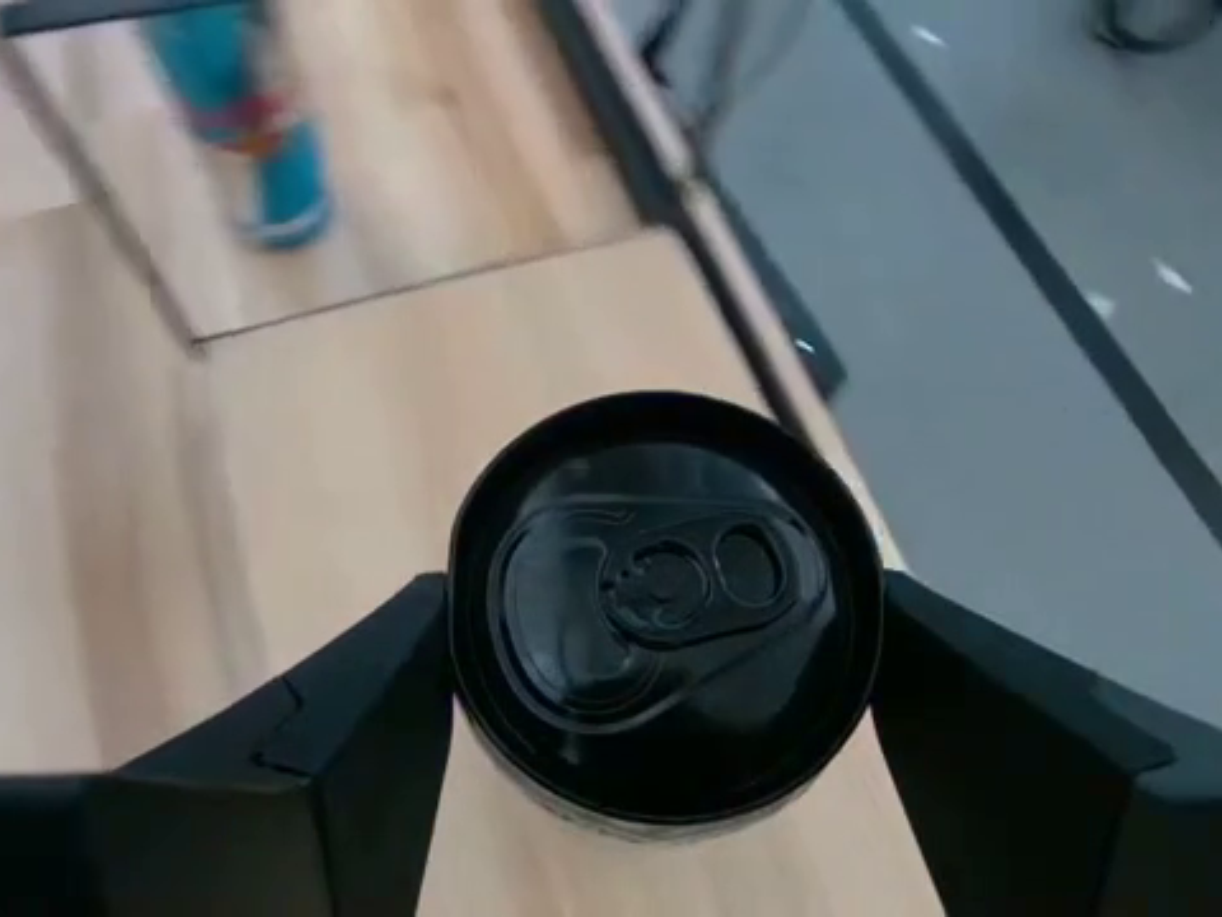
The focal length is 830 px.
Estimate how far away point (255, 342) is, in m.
0.316
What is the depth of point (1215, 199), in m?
1.648
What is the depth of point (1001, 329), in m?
1.471
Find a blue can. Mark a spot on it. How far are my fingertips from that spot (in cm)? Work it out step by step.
Where the fingertips would meet: pixel (672, 605), depth ≈ 10.9 cm
Blue can: pixel (217, 42), depth ≈ 28.8 cm
Ahead = object depth − fingertip depth = 28.8 − 10.9 = 17.9 cm
Right of the fingertips ≈ -14.2 cm
Down from the fingertips ≈ -16.6 cm
Total distance = √(ahead² + right² + down²) = √(17.9² + (-14.2)² + (-16.6)²) = 28.2 cm
